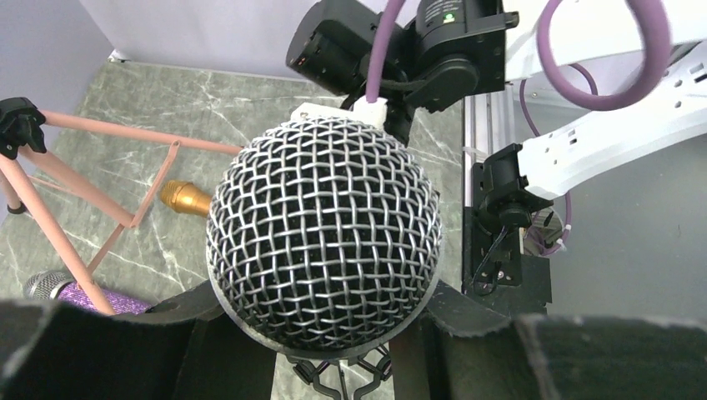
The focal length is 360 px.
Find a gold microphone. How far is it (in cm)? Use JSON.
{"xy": [183, 196], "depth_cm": 52.7}
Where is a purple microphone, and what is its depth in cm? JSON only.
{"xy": [52, 283], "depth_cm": 46.9}
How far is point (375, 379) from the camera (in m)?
0.031
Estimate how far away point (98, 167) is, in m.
0.596
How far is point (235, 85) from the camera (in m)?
0.680
